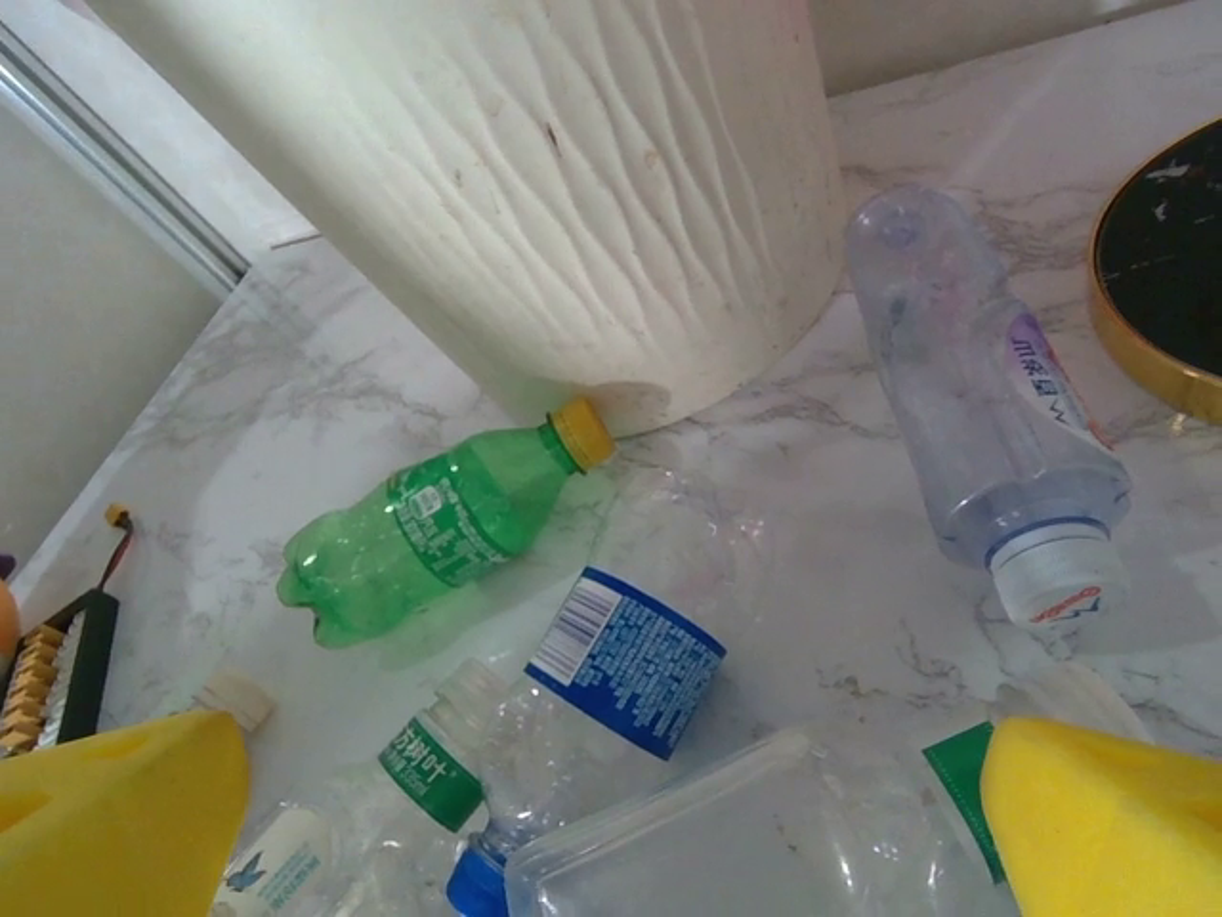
Question: Please work out how wide the green bottle @ (430,526) is. Use inches.
Answer: 2.2

Question: Quick question, how long is the green bottle @ (430,526) (inches)?
Answer: 6.2

